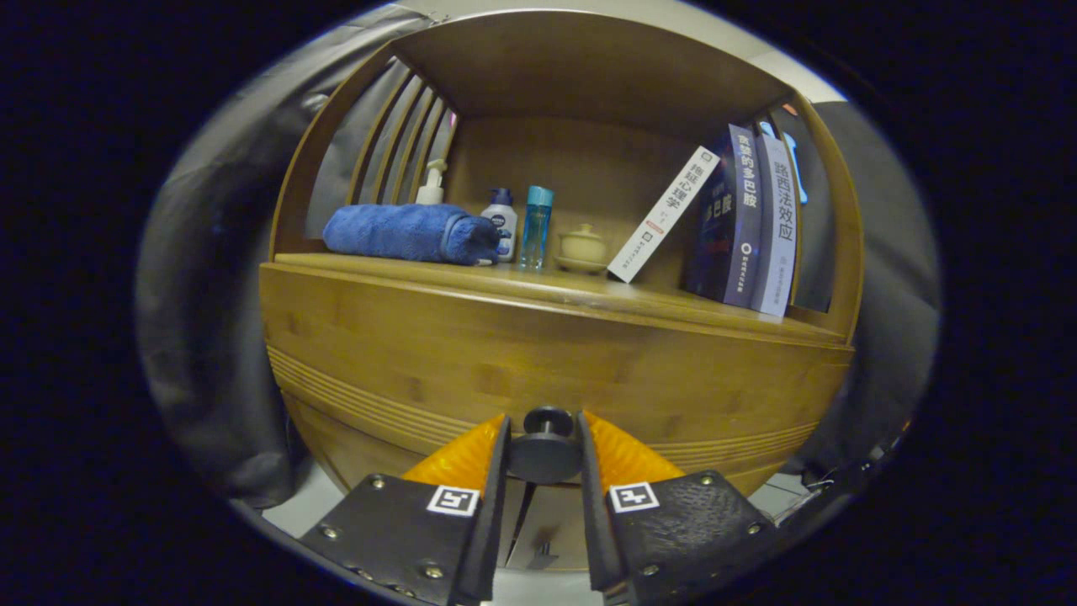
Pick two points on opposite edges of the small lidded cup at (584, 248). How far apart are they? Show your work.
True size ≈ 6.9 cm
Opposite edges: (559, 246), (607, 250)
Apparent size = √((607 − 559)² + (250 − 246)²) = 48 px
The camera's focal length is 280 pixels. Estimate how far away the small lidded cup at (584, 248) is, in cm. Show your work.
Distance = focal length × true size / apparent size = 280 × 6.9 / 48 = 40.2 cm
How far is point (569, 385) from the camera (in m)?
0.146
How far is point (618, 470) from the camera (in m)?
0.085
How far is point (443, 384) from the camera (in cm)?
15.1
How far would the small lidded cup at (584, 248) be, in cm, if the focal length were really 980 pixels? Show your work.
Distance = focal length × true size / apparent size = 980 × 6.9 / 48 = 140.9 cm
